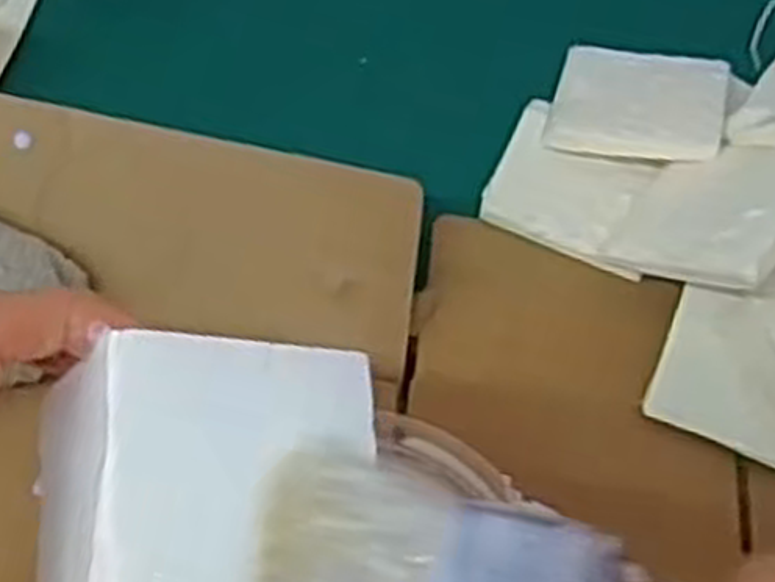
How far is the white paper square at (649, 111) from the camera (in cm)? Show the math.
Opposite edges: (553, 97), (726, 117)
Real size ≈ 7.4 cm
Size in pixels = √((726 − 553)² + (117 − 97)²) = 174 px
Focal length ≈ 1200 px
Depth = focal length × real size ÷ size in pixels = 1200 × 7.4 ÷ 174 = 51.0 cm
